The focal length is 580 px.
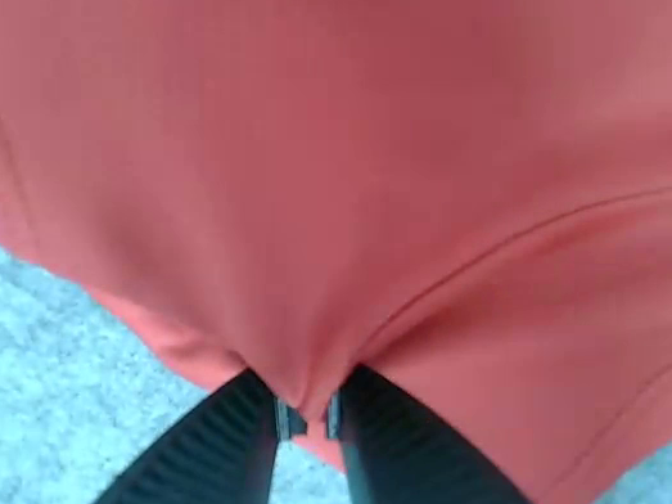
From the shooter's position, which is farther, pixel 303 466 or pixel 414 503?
pixel 303 466

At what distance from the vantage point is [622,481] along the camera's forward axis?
0.516 feet

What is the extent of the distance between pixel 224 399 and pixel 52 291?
0.042 m

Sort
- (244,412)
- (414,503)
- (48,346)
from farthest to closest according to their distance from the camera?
(48,346) > (244,412) > (414,503)

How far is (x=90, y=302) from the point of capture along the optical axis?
0.390 feet

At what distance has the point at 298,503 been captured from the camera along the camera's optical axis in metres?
0.156

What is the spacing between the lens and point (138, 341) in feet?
0.407

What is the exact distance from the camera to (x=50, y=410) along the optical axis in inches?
5.41

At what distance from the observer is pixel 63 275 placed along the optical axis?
115 mm

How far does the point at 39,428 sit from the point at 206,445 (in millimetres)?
66

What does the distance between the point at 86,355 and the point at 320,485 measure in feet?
0.225

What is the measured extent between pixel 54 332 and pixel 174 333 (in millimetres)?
28

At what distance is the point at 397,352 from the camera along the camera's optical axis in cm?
12.8

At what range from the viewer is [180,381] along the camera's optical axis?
0.424ft

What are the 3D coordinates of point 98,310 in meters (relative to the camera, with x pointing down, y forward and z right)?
(0.012, 0.120, -0.049)

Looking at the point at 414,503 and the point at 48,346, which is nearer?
the point at 414,503

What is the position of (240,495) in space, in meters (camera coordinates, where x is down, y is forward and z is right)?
(0.037, 0.088, -0.015)

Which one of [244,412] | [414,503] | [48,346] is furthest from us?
[48,346]

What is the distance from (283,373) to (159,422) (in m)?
0.038

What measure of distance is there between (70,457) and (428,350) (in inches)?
3.67

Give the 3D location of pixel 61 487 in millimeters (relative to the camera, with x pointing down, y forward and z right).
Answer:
(61, 151, -71)

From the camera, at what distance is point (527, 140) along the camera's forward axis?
4.51 inches
